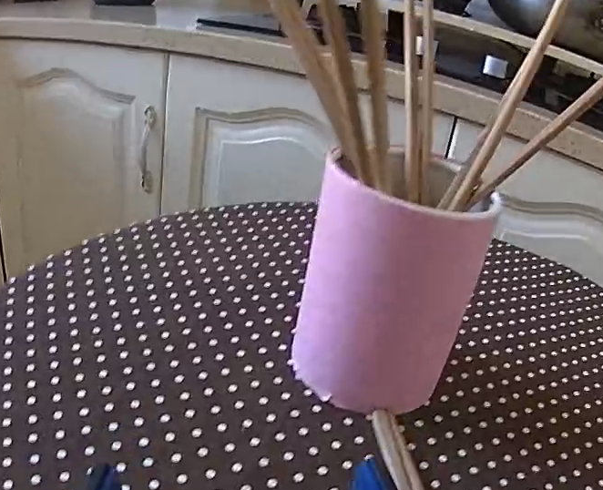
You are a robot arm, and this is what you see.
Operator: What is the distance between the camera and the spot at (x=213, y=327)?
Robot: Depth: 30.6 centimetres.
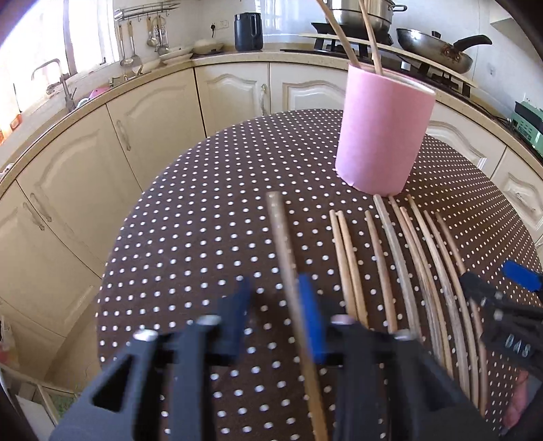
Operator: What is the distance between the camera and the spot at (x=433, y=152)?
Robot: Depth: 25.7 centimetres.
